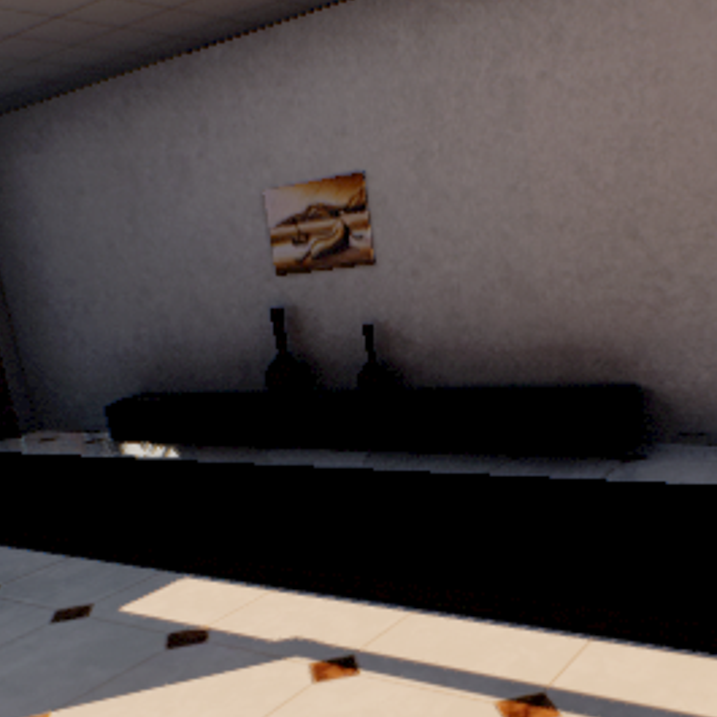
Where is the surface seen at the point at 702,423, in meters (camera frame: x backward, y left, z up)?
(-5.38, -2.17, -0.44)

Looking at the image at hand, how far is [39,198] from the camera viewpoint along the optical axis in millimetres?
8878

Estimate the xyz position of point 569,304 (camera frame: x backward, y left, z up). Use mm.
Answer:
(-5819, -1398, 303)

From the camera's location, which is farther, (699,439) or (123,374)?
(123,374)

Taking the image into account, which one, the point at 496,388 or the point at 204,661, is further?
the point at 496,388

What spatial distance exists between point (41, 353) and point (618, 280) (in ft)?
20.3

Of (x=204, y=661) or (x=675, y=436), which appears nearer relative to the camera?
(x=204, y=661)

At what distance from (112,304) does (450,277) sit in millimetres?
3686

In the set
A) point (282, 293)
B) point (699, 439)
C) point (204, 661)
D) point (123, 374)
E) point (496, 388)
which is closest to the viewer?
point (204, 661)

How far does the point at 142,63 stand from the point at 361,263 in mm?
2482

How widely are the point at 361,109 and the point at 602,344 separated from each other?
2.39 meters

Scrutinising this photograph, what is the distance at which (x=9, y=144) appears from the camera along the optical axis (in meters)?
8.99

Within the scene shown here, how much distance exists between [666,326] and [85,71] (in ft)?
16.5

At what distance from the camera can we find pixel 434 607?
3302 millimetres

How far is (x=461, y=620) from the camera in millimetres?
3159

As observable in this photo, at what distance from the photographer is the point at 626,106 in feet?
17.9

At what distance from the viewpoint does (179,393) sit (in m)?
8.20

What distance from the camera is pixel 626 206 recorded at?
5.52m

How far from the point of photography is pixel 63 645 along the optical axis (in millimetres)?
3438

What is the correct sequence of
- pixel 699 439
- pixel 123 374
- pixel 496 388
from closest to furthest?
pixel 699 439 < pixel 496 388 < pixel 123 374

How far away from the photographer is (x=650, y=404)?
556 centimetres

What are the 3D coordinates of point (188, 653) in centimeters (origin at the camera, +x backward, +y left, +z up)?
(-319, 65, -114)

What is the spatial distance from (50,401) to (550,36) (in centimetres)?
626
